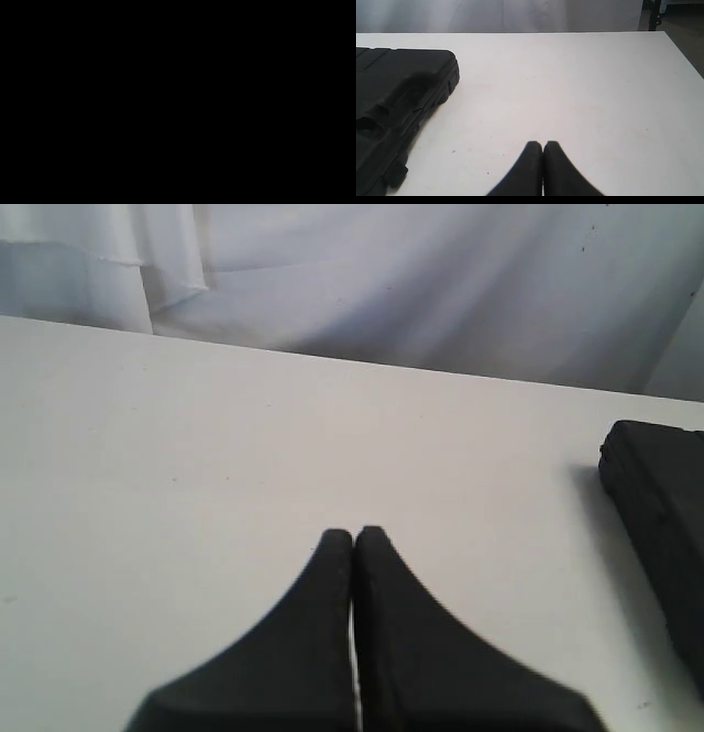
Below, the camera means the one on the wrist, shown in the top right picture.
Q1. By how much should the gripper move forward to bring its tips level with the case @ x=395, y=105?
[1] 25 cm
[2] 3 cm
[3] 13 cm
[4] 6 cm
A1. 1

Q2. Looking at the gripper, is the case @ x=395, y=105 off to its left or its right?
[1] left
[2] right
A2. 1

